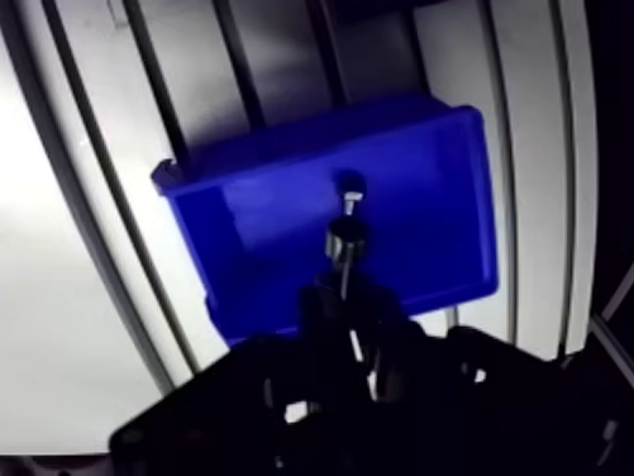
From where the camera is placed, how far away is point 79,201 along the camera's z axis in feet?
0.947

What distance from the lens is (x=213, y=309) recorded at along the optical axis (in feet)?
0.940

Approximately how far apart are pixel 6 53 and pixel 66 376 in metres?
0.255

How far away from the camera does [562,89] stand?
28.4cm

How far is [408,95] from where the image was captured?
0.876ft

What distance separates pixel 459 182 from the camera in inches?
10.31

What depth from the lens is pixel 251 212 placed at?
0.301 meters

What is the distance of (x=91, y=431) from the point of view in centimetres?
37.5

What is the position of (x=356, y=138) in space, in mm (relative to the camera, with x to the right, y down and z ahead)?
(18, -44, 212)

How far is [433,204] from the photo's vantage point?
0.997 ft

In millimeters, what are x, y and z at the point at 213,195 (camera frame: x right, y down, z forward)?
(-62, -25, 285)

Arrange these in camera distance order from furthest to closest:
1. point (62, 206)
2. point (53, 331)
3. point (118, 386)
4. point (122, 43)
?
1. point (118, 386)
2. point (53, 331)
3. point (62, 206)
4. point (122, 43)

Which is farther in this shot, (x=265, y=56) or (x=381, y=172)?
(x=381, y=172)

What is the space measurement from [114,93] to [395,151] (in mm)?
173

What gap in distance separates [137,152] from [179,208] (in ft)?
0.173

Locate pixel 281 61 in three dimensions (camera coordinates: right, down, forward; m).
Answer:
(-0.019, -0.100, 0.264)

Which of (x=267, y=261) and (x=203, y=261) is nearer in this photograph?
(x=203, y=261)

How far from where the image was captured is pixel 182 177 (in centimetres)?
23.1

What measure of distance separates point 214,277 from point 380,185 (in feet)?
0.380

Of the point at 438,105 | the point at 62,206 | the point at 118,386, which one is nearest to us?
the point at 438,105

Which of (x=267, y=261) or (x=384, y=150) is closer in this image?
(x=384, y=150)

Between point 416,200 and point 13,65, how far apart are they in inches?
10.41

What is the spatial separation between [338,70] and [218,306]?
157 mm
